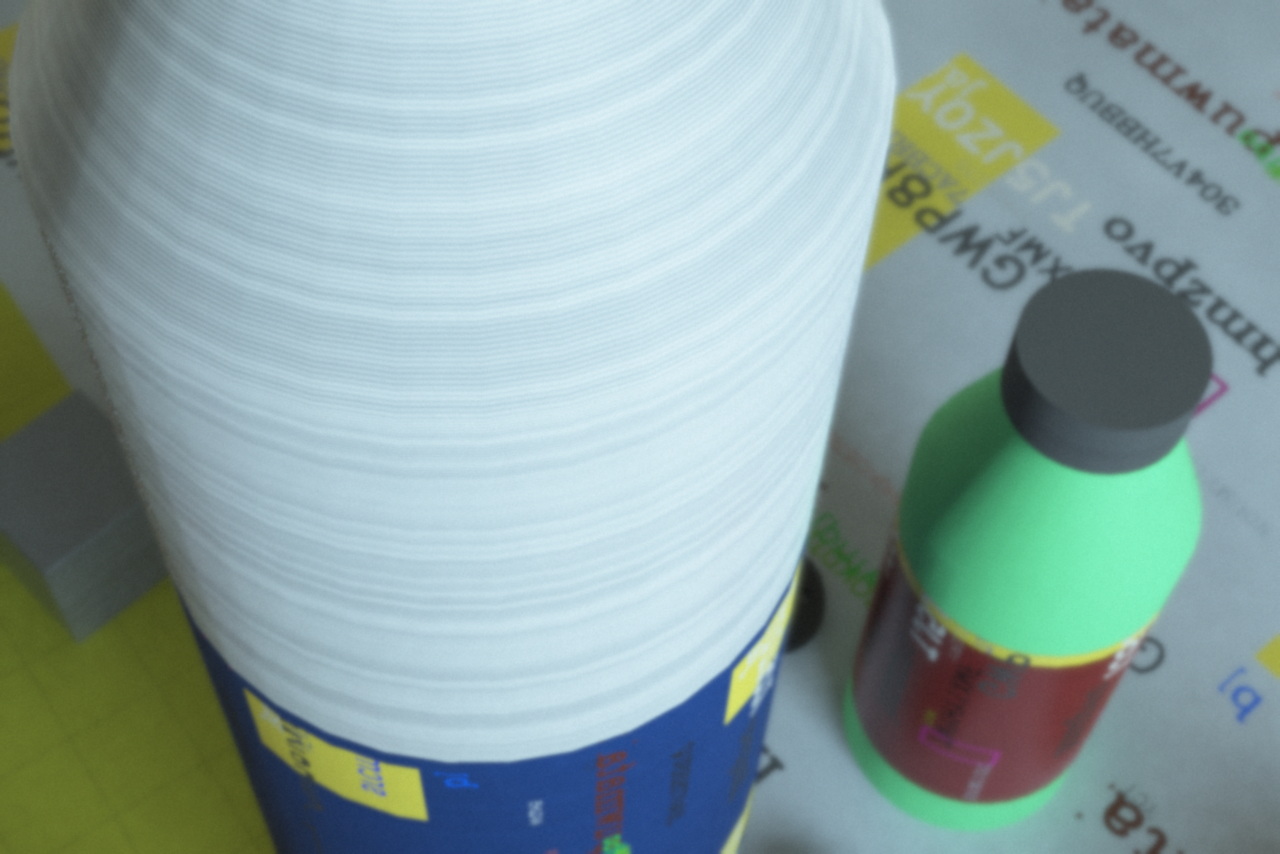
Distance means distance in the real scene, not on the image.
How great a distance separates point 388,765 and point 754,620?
0.049 m

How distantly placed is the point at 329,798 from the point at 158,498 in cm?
6.4

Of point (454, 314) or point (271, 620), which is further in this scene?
point (271, 620)

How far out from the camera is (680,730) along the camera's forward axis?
24.6 cm

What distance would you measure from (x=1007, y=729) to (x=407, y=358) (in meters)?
0.214

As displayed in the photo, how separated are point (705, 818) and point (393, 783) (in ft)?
0.203

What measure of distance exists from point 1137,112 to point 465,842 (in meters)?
0.320

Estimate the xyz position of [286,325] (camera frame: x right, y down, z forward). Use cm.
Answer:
(-3.1, -0.9, 16.5)

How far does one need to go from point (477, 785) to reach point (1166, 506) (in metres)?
0.128

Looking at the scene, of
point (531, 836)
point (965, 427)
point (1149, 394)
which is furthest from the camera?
point (965, 427)

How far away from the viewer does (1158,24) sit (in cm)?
51.9

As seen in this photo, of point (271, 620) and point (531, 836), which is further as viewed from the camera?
point (531, 836)

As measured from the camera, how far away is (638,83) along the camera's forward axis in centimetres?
15.8

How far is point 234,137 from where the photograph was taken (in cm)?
15.9

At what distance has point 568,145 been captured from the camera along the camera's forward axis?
15.8 centimetres

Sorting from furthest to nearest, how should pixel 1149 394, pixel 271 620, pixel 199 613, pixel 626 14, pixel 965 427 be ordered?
1. pixel 965 427
2. pixel 1149 394
3. pixel 199 613
4. pixel 271 620
5. pixel 626 14

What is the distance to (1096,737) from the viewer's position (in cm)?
40.6

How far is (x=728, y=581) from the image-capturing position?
219 millimetres

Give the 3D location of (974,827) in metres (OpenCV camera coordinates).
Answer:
(0.069, 0.082, 0.393)

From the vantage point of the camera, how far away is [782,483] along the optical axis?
0.212 metres

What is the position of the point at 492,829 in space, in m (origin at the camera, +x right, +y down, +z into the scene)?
(-0.019, 0.053, 0.253)

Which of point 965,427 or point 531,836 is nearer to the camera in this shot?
point 531,836

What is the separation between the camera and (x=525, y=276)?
162 millimetres
